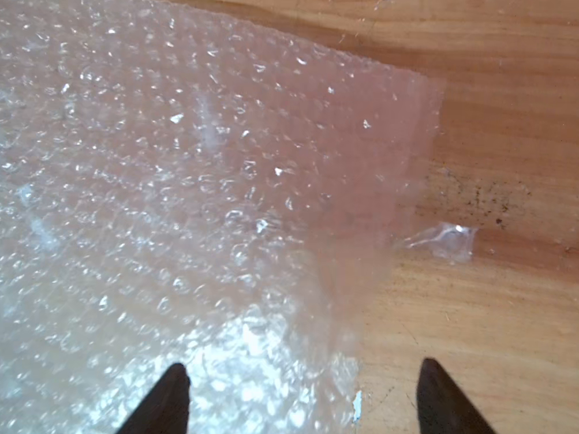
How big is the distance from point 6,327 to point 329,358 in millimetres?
148

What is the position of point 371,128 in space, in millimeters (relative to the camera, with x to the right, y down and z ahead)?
(38, -39, 176)

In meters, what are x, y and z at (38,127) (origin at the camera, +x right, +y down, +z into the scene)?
(-0.117, -0.040, 0.182)

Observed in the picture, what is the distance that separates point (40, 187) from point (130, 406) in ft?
0.333

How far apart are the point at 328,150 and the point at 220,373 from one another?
0.106 meters

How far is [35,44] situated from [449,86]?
0.644 ft

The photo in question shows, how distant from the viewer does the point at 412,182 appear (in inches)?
6.96

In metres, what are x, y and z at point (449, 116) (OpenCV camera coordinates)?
(0.075, -0.044, 0.174)

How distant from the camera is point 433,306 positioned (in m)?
0.181

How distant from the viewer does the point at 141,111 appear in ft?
0.588

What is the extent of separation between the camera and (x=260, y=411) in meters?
0.188

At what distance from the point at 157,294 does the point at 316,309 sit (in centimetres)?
7.2

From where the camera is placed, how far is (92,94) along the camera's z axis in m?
0.180

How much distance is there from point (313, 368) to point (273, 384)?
1.9cm

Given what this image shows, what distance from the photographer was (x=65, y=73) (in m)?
0.180

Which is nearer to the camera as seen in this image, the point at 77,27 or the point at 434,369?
the point at 434,369

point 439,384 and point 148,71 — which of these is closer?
point 439,384

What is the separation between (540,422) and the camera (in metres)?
0.183

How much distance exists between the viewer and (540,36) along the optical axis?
17.0cm

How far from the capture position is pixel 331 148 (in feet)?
0.581

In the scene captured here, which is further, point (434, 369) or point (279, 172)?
point (279, 172)
